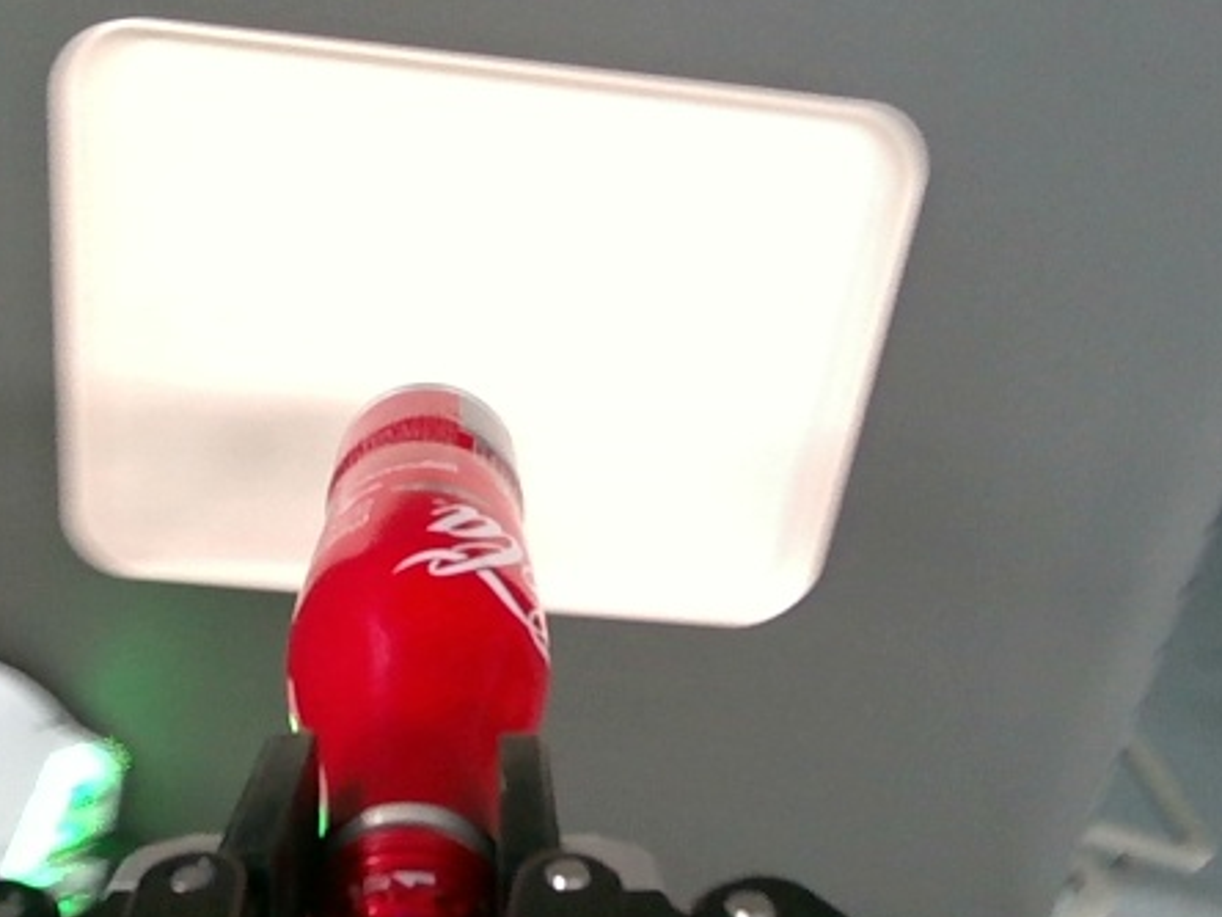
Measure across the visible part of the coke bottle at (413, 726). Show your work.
Actual span ≈ 4.2 cm
Edge pixels: (295, 726), (540, 726)
Span in the image = 540 - 295 = 245 px
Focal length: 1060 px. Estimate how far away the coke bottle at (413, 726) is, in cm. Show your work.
Depth = focal length × actual span / span in the image = 1060 × 4.2 / 245 = 18.2 cm
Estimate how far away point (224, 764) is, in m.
0.597
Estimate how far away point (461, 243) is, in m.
0.489
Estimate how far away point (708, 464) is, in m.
0.539
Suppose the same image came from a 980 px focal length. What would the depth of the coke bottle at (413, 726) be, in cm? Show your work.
Depth = focal length × actual span / span in the image = 980 × 4.2 / 245 = 16.8 cm
